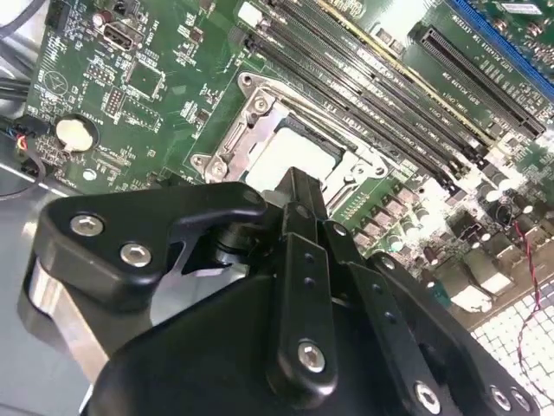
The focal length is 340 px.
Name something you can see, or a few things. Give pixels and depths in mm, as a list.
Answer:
- cpu (290, 156): 197 mm

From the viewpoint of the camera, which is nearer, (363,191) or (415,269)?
(363,191)

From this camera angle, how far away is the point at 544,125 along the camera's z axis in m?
0.19

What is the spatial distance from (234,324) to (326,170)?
0.15m

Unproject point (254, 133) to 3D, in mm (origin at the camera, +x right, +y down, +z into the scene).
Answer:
(-12, -40, 191)

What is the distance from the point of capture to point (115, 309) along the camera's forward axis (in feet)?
0.23

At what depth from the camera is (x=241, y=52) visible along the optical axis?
17.5cm

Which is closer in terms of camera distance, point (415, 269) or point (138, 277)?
point (138, 277)

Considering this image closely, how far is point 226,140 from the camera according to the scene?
0.641 feet

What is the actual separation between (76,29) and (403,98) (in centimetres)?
17.2

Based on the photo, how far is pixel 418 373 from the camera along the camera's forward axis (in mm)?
69

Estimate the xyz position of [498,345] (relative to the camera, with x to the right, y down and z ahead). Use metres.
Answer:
(0.141, 0.088, 0.215)

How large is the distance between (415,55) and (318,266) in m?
0.14

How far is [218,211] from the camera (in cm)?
9.8

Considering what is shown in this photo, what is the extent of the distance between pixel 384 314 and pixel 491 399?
0.03 metres

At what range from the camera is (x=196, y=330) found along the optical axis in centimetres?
6.5

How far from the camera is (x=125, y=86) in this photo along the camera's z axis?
0.18 meters

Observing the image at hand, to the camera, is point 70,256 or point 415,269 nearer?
point 70,256
